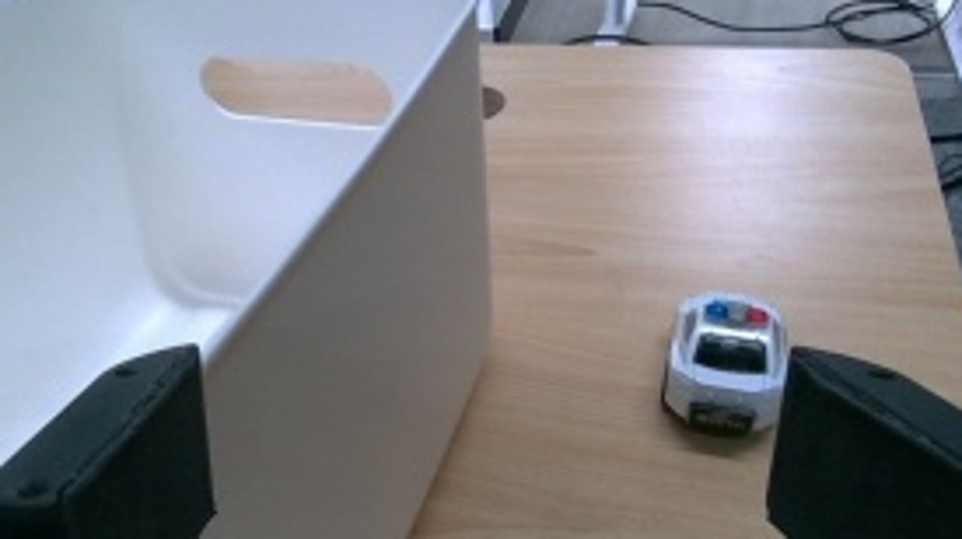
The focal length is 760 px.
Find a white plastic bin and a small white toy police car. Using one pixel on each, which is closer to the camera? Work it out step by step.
White plastic bin: pixel (8, 215), depth ≈ 29.4 cm
Small white toy police car: pixel (729, 344), depth ≈ 26.4 cm
Compare the depths: 26.4 < 29.4
Answer: small white toy police car
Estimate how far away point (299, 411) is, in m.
0.164
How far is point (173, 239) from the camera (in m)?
0.360
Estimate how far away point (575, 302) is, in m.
0.335
